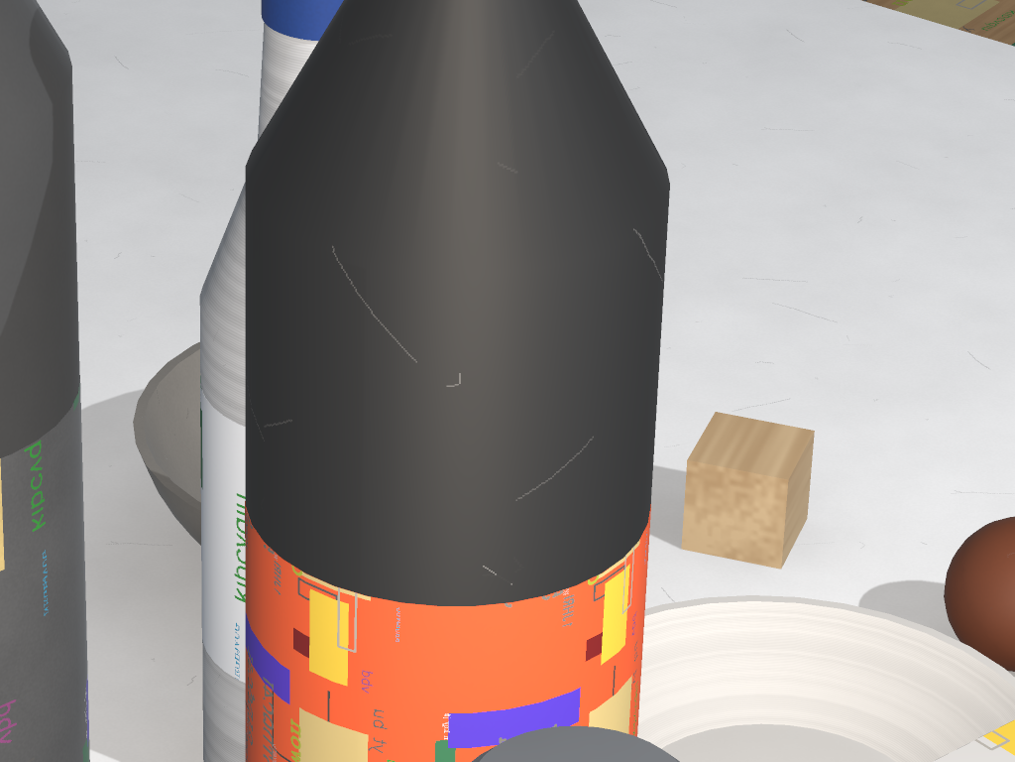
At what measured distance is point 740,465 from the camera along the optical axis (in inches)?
42.86

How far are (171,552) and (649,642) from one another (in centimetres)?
15.3

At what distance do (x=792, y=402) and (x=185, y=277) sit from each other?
206 millimetres

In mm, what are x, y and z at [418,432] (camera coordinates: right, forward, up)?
(-18, 768, -10)

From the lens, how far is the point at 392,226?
2.466 feet

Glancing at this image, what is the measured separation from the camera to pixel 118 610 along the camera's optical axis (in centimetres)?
106.7

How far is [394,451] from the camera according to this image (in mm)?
772

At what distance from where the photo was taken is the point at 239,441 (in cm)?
93.3

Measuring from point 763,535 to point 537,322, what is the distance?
1.135 ft

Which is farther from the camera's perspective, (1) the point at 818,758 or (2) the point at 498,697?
(1) the point at 818,758

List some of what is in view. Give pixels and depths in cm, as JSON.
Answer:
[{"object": "cube", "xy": [747, 489], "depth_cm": 108.9}]

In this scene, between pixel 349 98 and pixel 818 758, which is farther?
pixel 818 758

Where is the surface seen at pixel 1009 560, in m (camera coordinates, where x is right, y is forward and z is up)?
(0.136, 1.032, -0.048)

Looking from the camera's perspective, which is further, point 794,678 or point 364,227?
point 794,678

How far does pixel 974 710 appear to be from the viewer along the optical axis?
1007 mm

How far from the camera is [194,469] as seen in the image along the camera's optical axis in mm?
1093

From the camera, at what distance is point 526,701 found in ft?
2.64

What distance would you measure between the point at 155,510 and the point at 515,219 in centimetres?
38.4
